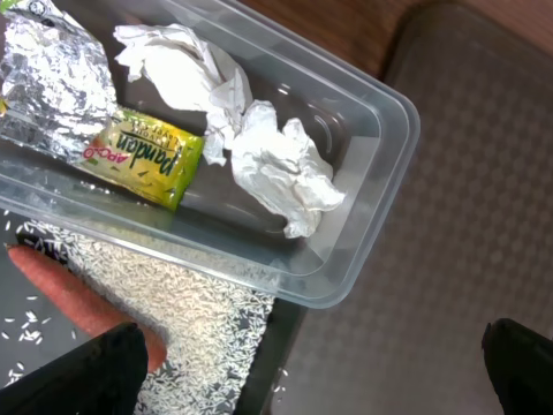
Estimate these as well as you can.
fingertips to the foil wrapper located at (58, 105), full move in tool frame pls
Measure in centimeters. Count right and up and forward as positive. [-16.4, 2.6, 17.3]
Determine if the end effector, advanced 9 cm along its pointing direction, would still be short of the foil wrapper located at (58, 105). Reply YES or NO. YES.
